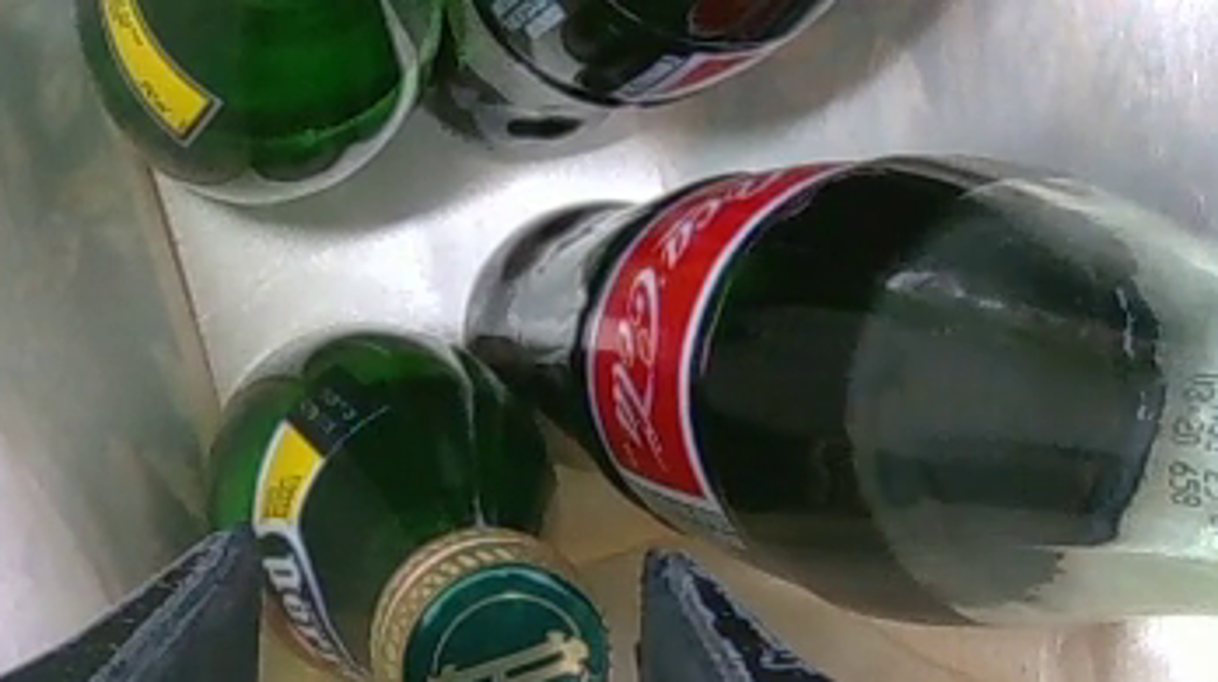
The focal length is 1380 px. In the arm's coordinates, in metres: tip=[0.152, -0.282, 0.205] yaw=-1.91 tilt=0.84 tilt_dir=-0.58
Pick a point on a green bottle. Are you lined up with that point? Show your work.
Green bottle: pixel (379, 459)
Where the gripper would land if it went straight down: (418, 550)
Error right in the image: about 0.002 m
Error up in the image: about 0.006 m
Image right, in the arm's axes = (cos(yaw), sin(yaw)) = (cos(-1.91), sin(-1.91)) = (-0.333, -0.943)
Image up, in the arm's axes = (-sin(yaw), cos(yaw)) = (0.943, -0.333)
Move = error right * image right + error up * image up = 0.002 * (-0.333, -0.943) + 0.006 * (0.943, -0.333) = (0.005, -0.004) m
Goal = tip + move = (0.152, -0.282) + (0.005, -0.004) = (0.157, -0.286) m
Distance to move = sqrt(0.005^2 + (-0.004)^2) = 0.006 m
Lined up (within 0.02 m)? 0.006 < 0.02, so yes
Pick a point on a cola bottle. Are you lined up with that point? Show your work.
Cola bottle: pixel (953, 389)
Where the gripper would land if it went straight down: (418, 550)
Error right in the image: about 0.050 m
Error up in the image: about 0.021 m
Image right, in the arm's axes = (cos(yaw), sin(yaw)) = (cos(-1.91), sin(-1.91)) = (-0.333, -0.943)
Image up, in the arm's axes = (-sin(yaw), cos(yaw)) = (0.943, -0.333)
Move = error right * image right + error up * image up = 0.050 * (-0.333, -0.943) + 0.021 * (0.943, -0.333) = (0.003, -0.054) m
Goal = tip + move = (0.152, -0.282) + (0.003, -0.054) = (0.155, -0.336) m
Distance to move = sqrt(0.003^2 + (-0.054)^2) = 0.054 m
Lined up (within 0.02 m)? 0.054 >= 0.02, so no
